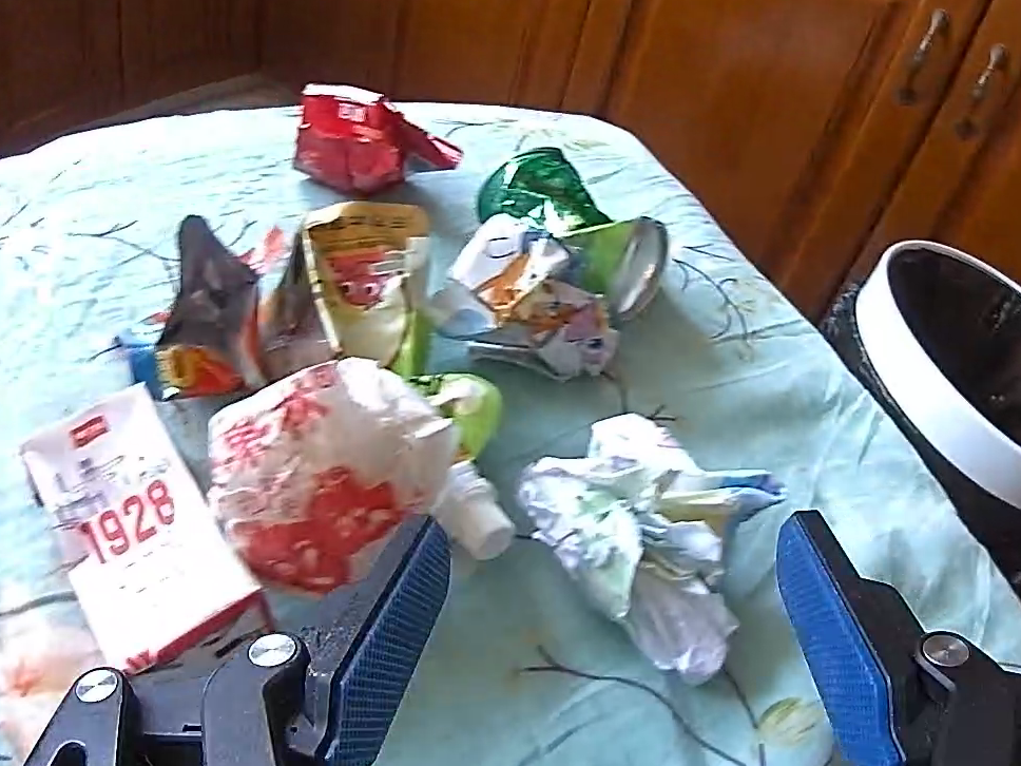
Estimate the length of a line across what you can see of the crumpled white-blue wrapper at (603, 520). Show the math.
True size ≈ 6.6 cm
Edges: (518, 482), (725, 576)
Apparent size = √((725 - 518)² + (576 - 482)²) = 227 px
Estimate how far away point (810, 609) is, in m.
0.097
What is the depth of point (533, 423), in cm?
23.4
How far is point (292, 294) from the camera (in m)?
0.204
